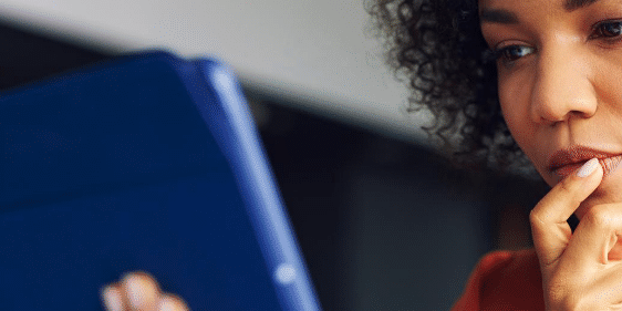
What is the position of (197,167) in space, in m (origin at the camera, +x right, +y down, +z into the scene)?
(-0.05, 0.01, 0.53)

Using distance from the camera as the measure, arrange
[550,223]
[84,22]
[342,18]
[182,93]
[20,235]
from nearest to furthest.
[182,93], [20,235], [550,223], [84,22], [342,18]

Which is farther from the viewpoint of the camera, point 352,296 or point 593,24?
point 352,296

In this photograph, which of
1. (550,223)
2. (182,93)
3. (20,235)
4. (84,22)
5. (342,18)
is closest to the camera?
(182,93)

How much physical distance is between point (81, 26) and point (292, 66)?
4.38 feet

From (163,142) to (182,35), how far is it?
431 cm

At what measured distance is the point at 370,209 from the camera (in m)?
6.39

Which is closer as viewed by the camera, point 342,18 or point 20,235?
point 20,235

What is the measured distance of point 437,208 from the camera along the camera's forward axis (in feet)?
23.0

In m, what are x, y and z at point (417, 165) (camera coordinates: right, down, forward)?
(0.65, 0.06, 6.71)

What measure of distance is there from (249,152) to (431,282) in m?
6.45

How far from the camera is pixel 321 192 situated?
20.3 feet

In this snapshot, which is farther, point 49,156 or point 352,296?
point 352,296

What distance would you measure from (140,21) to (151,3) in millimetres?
105

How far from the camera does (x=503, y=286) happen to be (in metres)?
1.15

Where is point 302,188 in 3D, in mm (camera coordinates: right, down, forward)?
(-44, 186, 6206)

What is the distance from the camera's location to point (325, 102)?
18.5ft

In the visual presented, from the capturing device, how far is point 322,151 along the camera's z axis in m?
6.19

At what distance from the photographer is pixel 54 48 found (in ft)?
14.4

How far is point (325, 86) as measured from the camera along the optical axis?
18.5 ft

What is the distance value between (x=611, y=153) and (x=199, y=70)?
0.51 meters

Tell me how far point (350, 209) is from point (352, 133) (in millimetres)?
486

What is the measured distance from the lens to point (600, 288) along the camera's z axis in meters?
0.83
